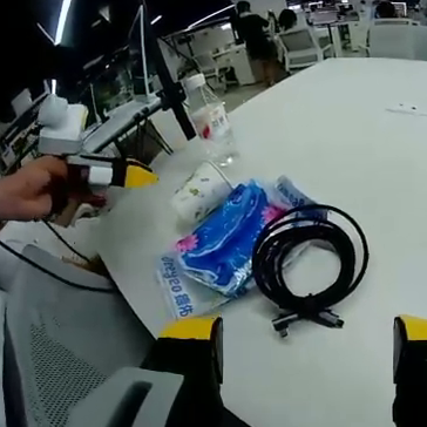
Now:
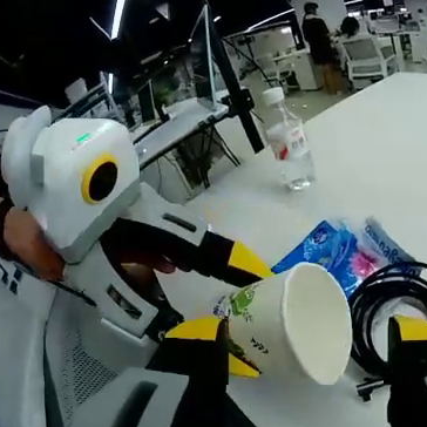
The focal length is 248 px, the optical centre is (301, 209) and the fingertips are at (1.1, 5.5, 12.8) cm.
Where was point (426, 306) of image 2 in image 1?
[335, 246]
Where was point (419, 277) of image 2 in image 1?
[327, 220]
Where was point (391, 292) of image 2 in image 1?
[300, 237]
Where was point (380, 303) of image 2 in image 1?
[290, 247]
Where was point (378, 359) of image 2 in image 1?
[291, 295]
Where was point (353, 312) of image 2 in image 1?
[262, 254]
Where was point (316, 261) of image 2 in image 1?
[232, 217]
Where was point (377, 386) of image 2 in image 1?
[291, 320]
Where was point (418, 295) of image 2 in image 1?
[326, 236]
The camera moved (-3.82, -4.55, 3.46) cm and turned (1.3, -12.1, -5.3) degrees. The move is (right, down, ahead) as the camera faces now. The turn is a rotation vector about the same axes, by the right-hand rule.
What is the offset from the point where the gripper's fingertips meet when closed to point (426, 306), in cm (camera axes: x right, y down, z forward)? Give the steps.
Match in image 1: (335, 246)
Lens distortion: too large to triangulate
Depth by eye ≈ 20.5 cm
Right of the camera ≈ 12.1 cm
Down from the camera ≈ 9.5 cm
From the fingertips = (right, down, depth) - fingertips = (12.1, 9.5, 20.5) - (1.1, 5.5, 12.8) = (11.0, 4.0, 7.7) cm
Between the fingers? no
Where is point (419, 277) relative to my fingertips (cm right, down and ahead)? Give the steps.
Match in image 1: (327, 220)
Lens distortion: too large to triangulate
Depth by eye ≈ 21.9 cm
Right of the camera ≈ 11.7 cm
Down from the camera ≈ 6.8 cm
From the fingertips = (right, down, depth) - fingertips = (11.7, 6.8, 21.9) - (1.1, 5.5, 12.8) = (10.6, 1.3, 9.1) cm
Between the fingers? no
